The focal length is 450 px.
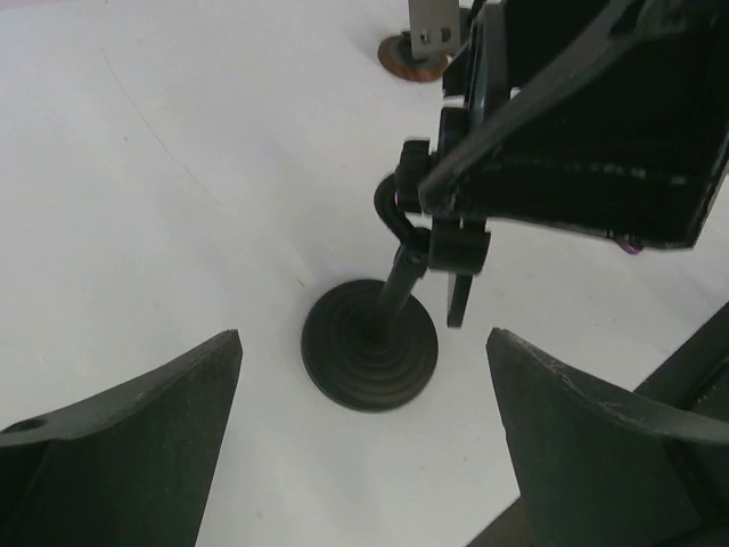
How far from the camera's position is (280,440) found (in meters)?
0.33

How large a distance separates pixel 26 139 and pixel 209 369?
43.9cm

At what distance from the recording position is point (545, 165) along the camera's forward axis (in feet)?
0.43

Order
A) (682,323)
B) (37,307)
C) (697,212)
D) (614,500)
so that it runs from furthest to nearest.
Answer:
(682,323), (37,307), (697,212), (614,500)

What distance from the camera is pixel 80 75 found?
1.541 feet

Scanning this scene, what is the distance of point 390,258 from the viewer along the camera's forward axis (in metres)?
0.42

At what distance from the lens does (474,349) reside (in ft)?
1.28

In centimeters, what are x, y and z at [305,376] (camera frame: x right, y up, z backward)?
(-5.0, -7.9, -35.3)

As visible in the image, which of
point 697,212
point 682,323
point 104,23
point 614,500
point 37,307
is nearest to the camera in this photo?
point 614,500

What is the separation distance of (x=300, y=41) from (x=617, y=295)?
0.48 meters

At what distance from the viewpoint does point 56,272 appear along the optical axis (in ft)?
1.18

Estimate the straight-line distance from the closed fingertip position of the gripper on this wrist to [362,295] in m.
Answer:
0.24

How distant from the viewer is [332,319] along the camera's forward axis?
1.219 feet

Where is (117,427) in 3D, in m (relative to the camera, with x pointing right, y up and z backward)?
(-0.044, -0.026, -0.077)

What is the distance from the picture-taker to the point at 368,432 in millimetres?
340

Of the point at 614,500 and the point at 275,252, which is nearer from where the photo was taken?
the point at 614,500

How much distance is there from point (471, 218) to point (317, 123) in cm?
38.3

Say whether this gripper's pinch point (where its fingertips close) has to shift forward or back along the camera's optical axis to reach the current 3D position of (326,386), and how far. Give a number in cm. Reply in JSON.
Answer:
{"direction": "forward", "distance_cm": 19.7}

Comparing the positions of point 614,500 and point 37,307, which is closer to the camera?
point 614,500

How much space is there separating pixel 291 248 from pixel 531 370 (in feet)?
1.07

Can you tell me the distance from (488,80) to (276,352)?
10.64 inches

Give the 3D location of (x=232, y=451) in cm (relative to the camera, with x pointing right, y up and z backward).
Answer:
(-9.7, -12.5, -31.7)

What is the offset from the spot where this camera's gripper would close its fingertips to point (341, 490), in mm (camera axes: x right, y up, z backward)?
(-18, -135, -167)

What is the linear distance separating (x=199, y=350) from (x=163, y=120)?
1.377ft

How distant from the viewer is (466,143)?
0.15 meters

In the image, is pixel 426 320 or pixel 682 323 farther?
pixel 682 323

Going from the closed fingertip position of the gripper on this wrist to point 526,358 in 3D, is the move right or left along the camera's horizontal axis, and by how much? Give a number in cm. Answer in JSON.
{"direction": "right", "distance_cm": 4.2}
